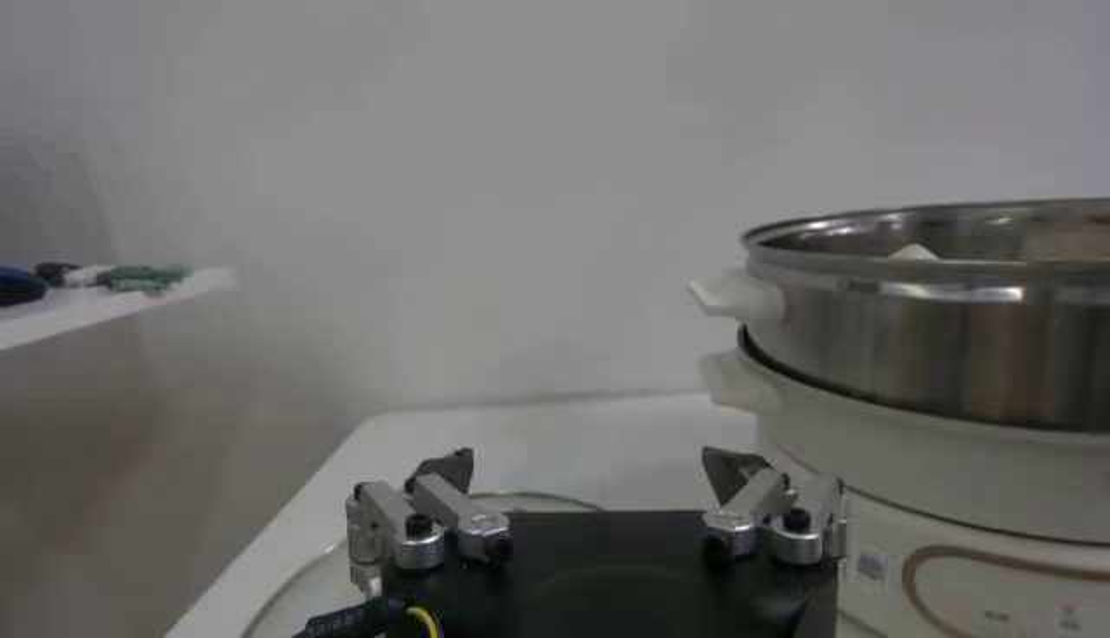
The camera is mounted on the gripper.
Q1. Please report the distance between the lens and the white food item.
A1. Approximately 0.413 meters.

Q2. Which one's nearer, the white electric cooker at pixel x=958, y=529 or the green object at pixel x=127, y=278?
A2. The white electric cooker is the nearer one.

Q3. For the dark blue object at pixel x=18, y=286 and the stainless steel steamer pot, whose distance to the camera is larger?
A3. My answer is the dark blue object.

